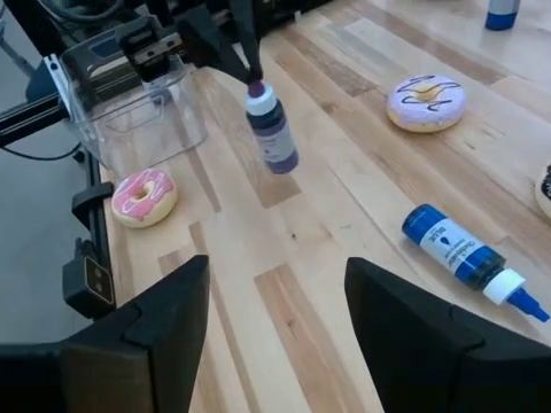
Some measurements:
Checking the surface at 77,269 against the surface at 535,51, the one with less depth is the surface at 77,269.
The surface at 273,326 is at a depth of 33.0 centimeters.
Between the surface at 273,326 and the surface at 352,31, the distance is 51.2 centimeters.
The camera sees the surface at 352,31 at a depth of 62.8 centimeters.
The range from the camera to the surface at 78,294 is 32.9 centimeters.
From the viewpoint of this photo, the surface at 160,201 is 42.5 centimeters away.
